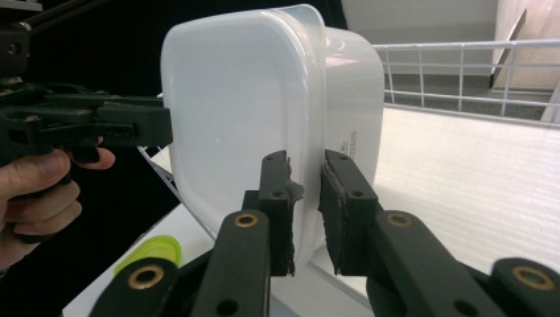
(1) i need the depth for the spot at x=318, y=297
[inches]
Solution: The spot at x=318, y=297 sits about 12.9in away.
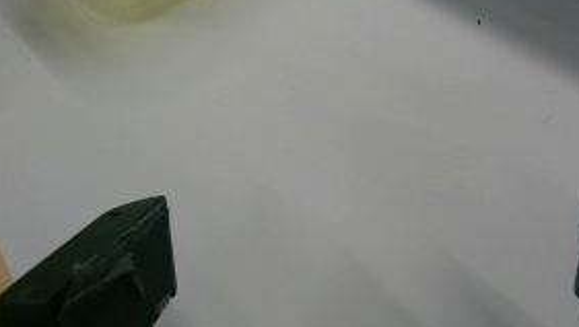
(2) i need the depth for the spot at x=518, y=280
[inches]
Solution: The spot at x=518, y=280 sits about 4.9in away.
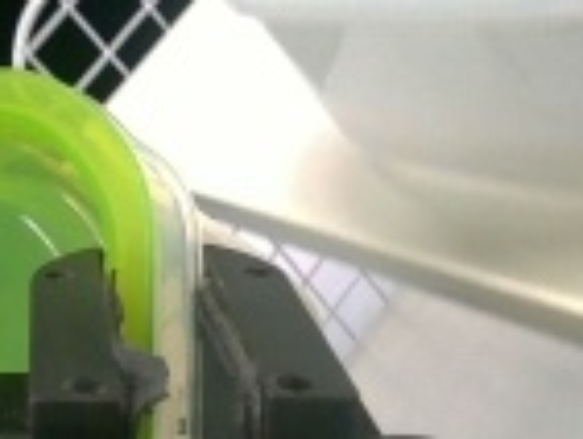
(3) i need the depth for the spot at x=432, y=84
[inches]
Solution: The spot at x=432, y=84 sits about 7.3in away.
